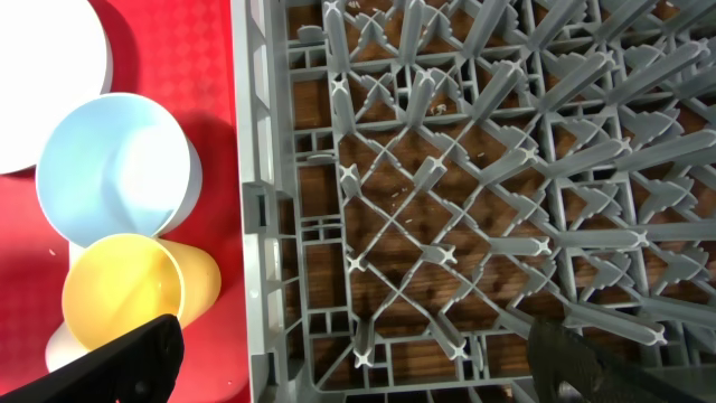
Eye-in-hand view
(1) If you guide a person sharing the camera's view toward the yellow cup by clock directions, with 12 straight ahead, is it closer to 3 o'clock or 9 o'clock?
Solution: 9 o'clock.
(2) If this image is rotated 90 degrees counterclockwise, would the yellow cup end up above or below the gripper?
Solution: Below.
